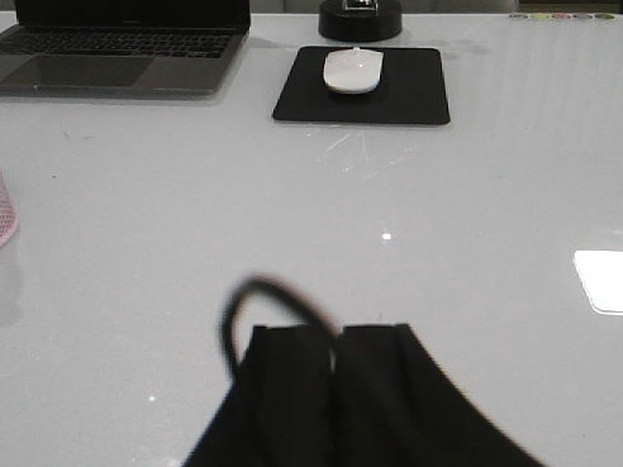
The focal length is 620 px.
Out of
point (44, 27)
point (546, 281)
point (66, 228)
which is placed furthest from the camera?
point (44, 27)

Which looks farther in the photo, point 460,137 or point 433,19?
point 433,19

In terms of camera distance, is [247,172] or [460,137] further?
[460,137]

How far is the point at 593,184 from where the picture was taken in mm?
470

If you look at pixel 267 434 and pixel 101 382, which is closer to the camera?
pixel 267 434

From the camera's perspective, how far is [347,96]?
1.996 feet

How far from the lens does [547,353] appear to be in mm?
330

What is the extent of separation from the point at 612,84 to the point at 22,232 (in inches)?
22.07

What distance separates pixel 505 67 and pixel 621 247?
0.330 meters

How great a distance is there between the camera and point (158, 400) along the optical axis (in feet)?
1.022

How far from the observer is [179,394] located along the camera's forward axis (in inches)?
12.37

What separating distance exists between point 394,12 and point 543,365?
550 mm

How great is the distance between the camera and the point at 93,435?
0.296 m

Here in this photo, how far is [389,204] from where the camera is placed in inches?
17.81

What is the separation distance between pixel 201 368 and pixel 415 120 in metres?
0.328

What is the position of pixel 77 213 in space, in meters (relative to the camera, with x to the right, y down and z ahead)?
(-0.167, -0.015, 0.451)

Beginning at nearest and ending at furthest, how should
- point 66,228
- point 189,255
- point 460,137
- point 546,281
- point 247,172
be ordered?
point 546,281 → point 189,255 → point 66,228 → point 247,172 → point 460,137

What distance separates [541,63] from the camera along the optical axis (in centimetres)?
67.8

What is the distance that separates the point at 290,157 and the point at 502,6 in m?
0.521

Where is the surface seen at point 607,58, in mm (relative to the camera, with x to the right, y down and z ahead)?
(329, -195, 686)

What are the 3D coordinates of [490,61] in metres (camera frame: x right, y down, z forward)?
(0.200, -0.192, 0.688)

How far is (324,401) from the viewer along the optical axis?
94 mm

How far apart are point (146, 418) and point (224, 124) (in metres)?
0.325
